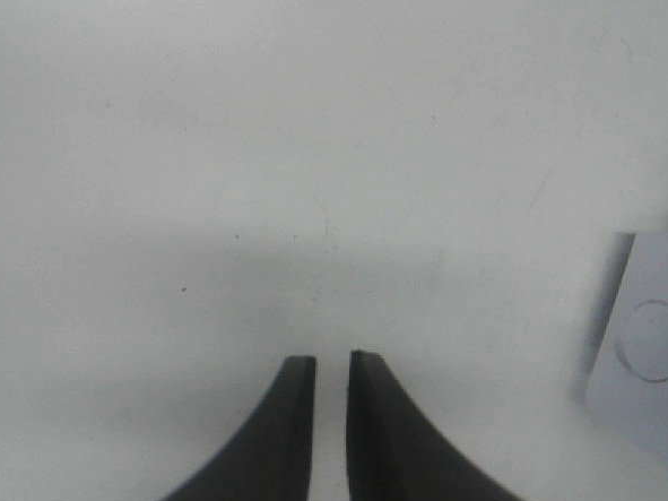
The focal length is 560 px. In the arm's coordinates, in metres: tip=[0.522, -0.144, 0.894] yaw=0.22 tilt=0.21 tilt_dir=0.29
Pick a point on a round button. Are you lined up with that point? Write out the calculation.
Round button: at (653, 338)
Going straight down, the gripper lands at: (260, 215)
Gap right in the picture: about 0.171 m
Gap up in the picture: about -0.055 m
Picture right, in the arm's axes = (cos(yaw), sin(yaw)) = (cos(0.22), sin(0.22)) = (0.976, 0.218)
Picture up, in the arm's axes = (-sin(yaw), cos(yaw)) = (-0.218, 0.976)
Move = gap right * picture right + gap up * picture up = 0.171 * (0.976, 0.218) + (-0.055) * (-0.218, 0.976) = (0.179, -0.016) m
Target = tip + move = (0.522, -0.144) + (0.179, -0.016) = (0.701, -0.160) m
Distance to move = sqrt(0.179^2 + (-0.016)^2) = 0.180 m
Lined up (within 0.02 m)? 0.180 >= 0.02, so no
